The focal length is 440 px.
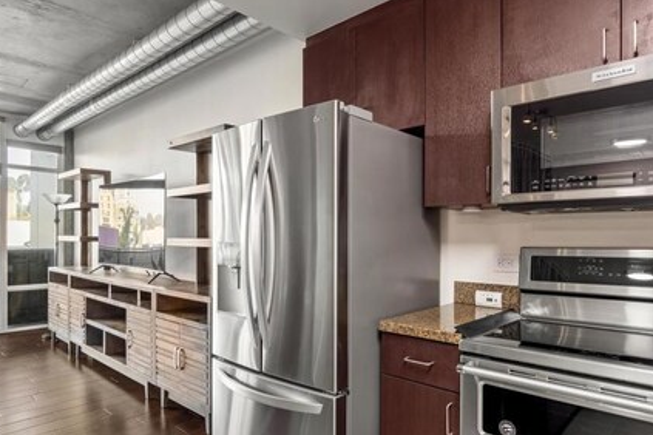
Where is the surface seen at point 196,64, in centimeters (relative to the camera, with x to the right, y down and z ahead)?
(-102, -121, 359)

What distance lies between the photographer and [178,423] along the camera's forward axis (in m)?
3.12

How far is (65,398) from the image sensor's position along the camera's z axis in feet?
11.8

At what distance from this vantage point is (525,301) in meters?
1.91

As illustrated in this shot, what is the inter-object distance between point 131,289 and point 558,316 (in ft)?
12.3

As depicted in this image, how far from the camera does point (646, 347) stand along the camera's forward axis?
54.7 inches

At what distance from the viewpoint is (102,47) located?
4.23 metres

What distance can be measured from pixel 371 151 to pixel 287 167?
36 cm

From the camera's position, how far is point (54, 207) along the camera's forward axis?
6677 millimetres

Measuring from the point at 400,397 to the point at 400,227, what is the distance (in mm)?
744

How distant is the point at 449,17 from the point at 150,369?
3.27 meters

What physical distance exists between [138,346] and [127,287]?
0.67 metres

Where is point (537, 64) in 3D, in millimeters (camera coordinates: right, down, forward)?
(837, -602, 1764)

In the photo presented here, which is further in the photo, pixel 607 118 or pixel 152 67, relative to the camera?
pixel 152 67

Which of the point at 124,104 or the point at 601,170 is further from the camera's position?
the point at 124,104

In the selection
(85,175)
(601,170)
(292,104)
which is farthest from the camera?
(85,175)

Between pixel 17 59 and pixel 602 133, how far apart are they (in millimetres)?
5172

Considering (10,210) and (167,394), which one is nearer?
(167,394)

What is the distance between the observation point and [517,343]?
149 centimetres

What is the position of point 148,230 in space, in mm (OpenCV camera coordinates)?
(-1805, 145, 4514)

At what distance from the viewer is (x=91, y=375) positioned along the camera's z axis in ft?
14.0

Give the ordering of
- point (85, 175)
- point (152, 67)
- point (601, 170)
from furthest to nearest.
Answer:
point (85, 175), point (152, 67), point (601, 170)

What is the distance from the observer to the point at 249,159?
2019 millimetres
